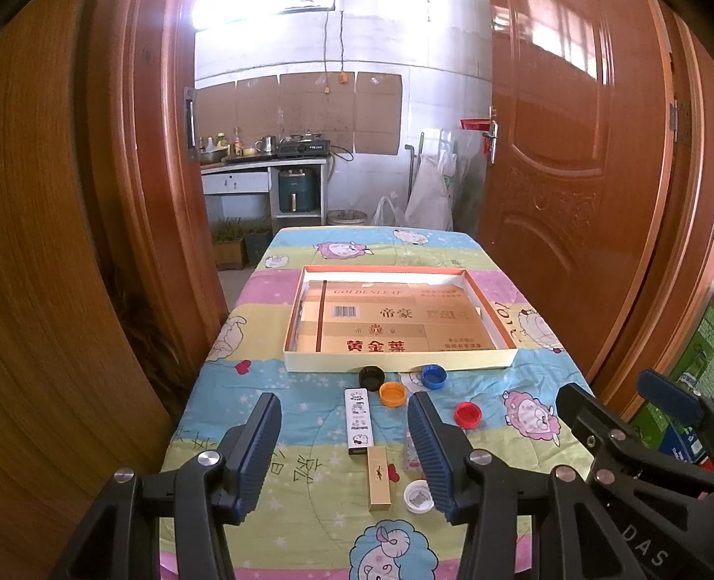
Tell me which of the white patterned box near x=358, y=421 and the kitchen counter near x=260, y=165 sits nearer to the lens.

white patterned box

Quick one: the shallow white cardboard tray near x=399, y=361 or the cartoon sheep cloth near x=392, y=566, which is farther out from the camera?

shallow white cardboard tray

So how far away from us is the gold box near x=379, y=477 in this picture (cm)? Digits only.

23.2

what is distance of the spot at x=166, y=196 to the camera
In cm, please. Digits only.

27.6

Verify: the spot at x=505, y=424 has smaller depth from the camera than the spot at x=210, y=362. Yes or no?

yes

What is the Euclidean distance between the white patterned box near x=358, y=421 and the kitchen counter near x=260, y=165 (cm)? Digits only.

171.6

